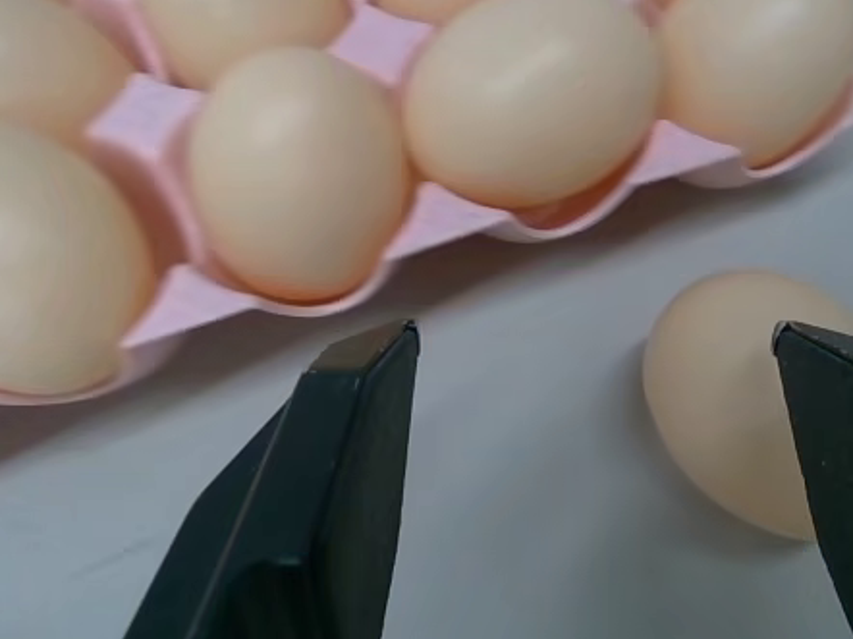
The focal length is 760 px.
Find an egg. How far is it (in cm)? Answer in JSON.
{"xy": [742, 398], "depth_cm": 10.9}
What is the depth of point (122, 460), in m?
0.14
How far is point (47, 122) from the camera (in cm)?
13.8
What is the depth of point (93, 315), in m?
0.12
